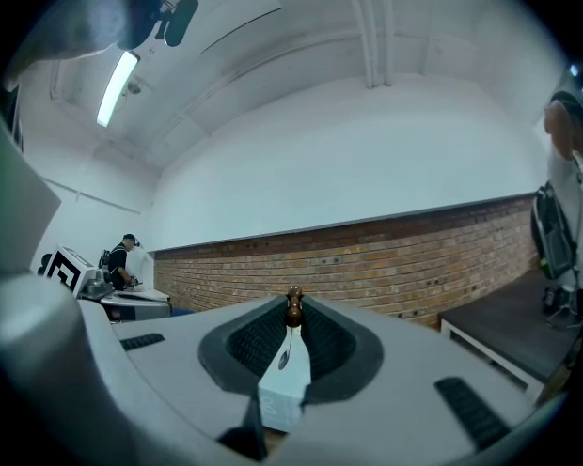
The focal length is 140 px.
Checking: how far is the spot at pixel (x=255, y=215) from the spot at pixel (x=169, y=263) (m)? Leave out the unit.
1.79

Guess how far the spot at pixel (x=200, y=124) is from the lens. Answer in m. Leave out the unit.
1.51

The spot at pixel (x=255, y=215) or the spot at pixel (x=235, y=130), which one's closer?
spot at pixel (x=255, y=215)

Quick sanity check: the spot at pixel (x=346, y=120) more than 0.4m out from the camera? Write 1 for yes and 0 for no.
1

What is the depth value of the spot at pixel (x=178, y=220) (m)? Leave out the unit.
1.53

Please compare the spot at pixel (x=169, y=263) and the spot at pixel (x=262, y=137) and say which is nearer to the camera.
spot at pixel (x=262, y=137)

